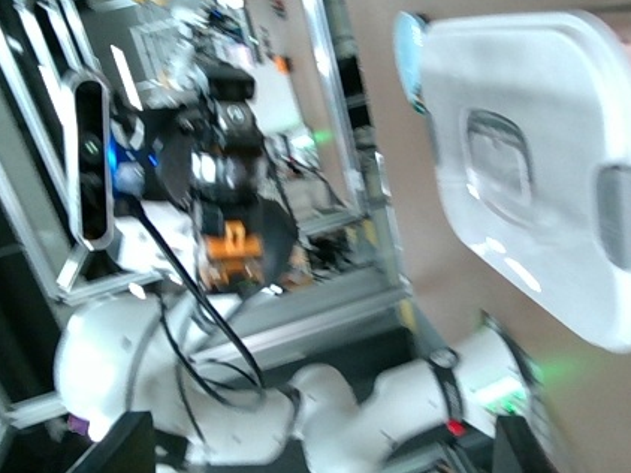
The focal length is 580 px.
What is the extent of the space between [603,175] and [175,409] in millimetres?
645

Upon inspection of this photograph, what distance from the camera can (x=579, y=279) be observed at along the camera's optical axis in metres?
0.39

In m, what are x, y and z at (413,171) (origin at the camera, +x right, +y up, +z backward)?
(0.221, 0.146, -1.279)

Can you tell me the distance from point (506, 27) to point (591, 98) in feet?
0.35

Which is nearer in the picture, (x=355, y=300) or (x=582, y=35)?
(x=582, y=35)

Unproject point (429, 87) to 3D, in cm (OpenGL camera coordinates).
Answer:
(11.5, 14.9, -56.8)

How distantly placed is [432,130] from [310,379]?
0.58 m

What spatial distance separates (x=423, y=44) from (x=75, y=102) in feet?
1.06

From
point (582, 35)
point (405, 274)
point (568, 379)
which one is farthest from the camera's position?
point (405, 274)

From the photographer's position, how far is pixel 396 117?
1270 millimetres

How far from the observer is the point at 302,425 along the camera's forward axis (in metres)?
0.98

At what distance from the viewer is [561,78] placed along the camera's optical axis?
336 millimetres

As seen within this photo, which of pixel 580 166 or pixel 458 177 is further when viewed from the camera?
pixel 458 177

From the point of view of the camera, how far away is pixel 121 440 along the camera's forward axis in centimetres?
13.7

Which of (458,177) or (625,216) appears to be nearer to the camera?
(625,216)

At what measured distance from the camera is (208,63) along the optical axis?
13.32 inches

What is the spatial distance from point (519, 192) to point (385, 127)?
0.98 metres

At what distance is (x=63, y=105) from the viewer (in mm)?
393

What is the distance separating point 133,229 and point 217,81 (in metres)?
0.17

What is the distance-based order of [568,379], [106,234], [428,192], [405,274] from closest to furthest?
[106,234], [568,379], [428,192], [405,274]

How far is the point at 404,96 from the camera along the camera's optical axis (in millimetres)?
1174

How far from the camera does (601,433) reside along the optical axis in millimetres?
757

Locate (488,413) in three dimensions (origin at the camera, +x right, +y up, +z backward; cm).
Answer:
(29.4, -30.1, -96.9)
